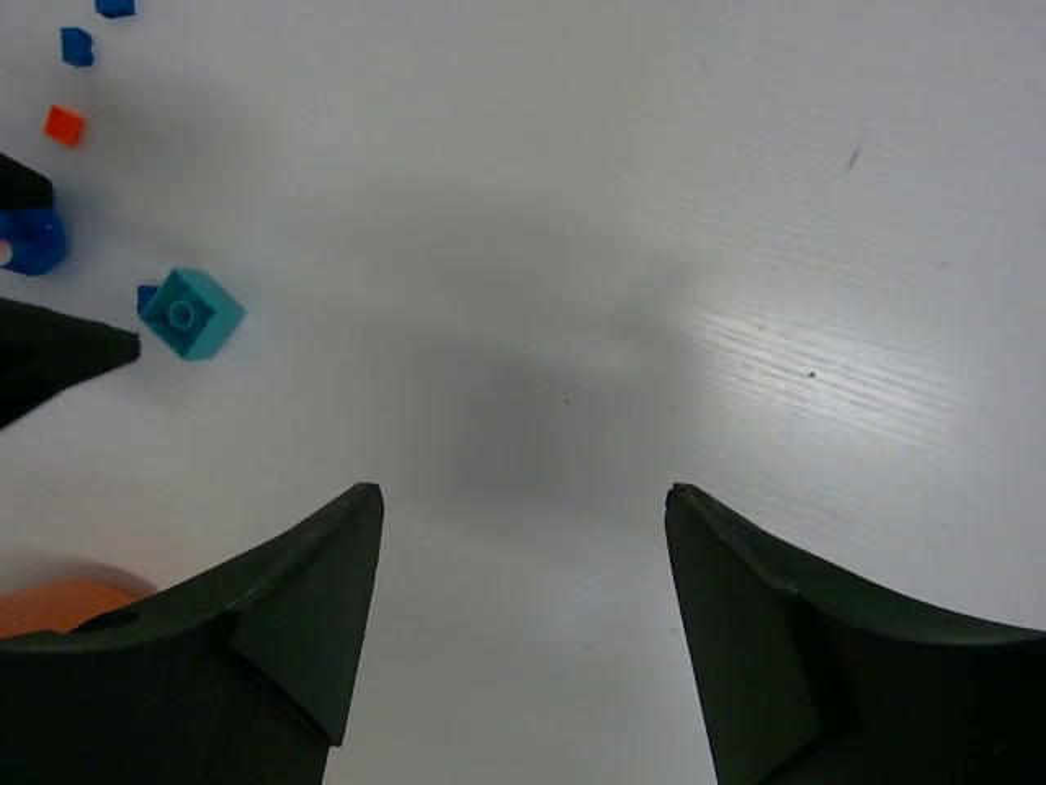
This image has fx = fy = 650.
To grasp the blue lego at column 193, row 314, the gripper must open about 3.7 cm.
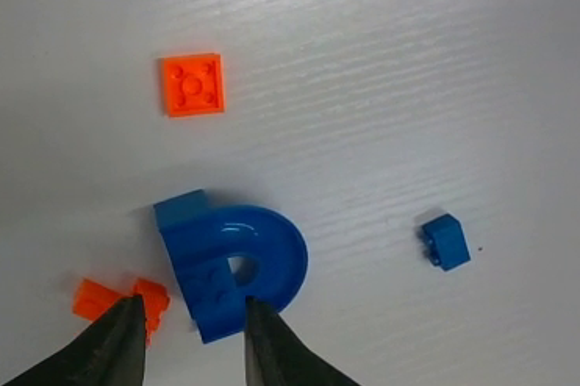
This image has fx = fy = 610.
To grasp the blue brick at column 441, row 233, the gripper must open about 1.2 cm.
